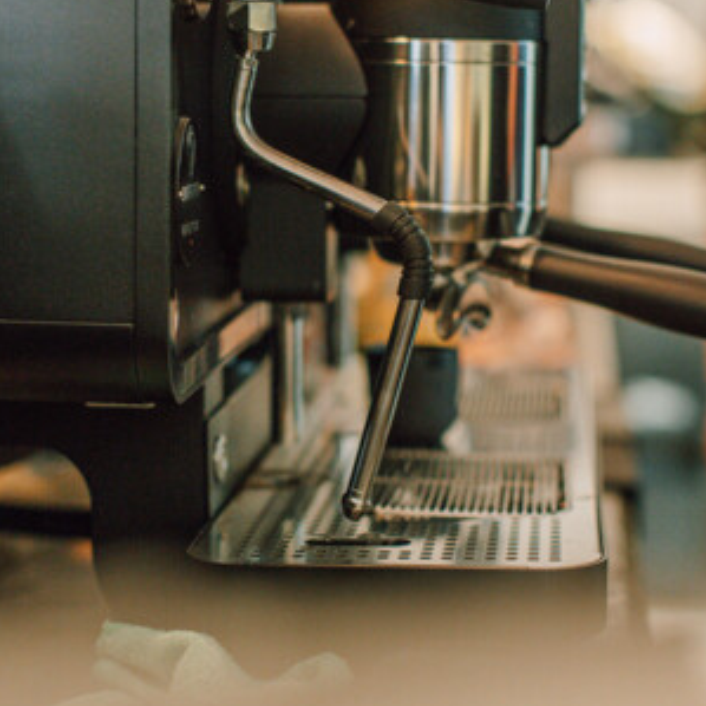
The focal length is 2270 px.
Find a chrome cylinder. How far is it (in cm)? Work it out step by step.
Location: (456, 135)
Opposite edges: (412, 38), (499, 237)
Span in the image = √((499 − 412)² + (237 − 38)²) = 217 px
Actual span ≈ 10.3 cm
Depth = focal length × actual span / span in the image = 2270 × 10.3 / 217 = 107.7 cm
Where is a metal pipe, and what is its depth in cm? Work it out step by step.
Location: (383, 409)
Opposite edges: (350, 518), (414, 301)
Span in the image = √((414 − 350)² + (518 − 301)²) = 226 px
Actual span ≈ 10.0 cm
Depth = focal length × actual span / span in the image = 2270 × 10.0 / 226 = 100.4 cm
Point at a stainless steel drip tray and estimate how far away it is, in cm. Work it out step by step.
Location: (433, 494)
Opposite edges: (192, 546), (593, 461)
Span in the image = √((593 − 192)² + (546 − 461)²) = 410 px
Actual span ≈ 20.3 cm
Depth = focal length × actual span / span in the image = 2270 × 20.3 / 410 = 112.4 cm
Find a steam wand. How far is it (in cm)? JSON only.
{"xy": [355, 201], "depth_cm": 100.0}
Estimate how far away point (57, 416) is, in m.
1.048
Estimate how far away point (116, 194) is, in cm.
95.7
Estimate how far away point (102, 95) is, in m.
0.953
